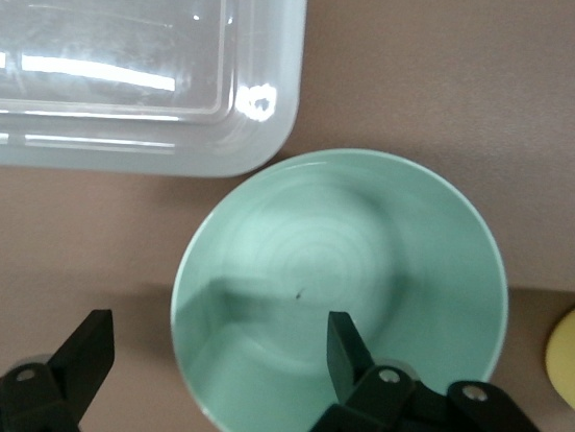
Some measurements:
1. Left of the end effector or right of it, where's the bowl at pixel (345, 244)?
right
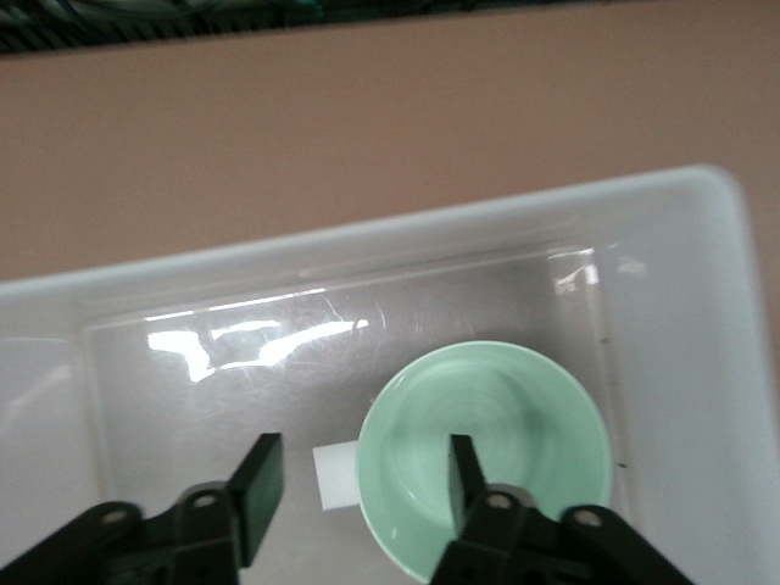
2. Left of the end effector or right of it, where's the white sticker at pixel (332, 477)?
left
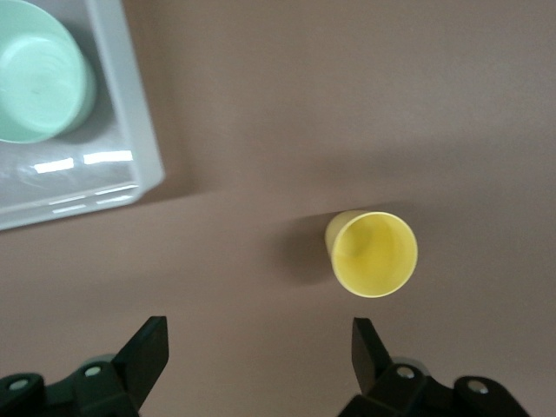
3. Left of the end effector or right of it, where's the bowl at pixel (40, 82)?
left
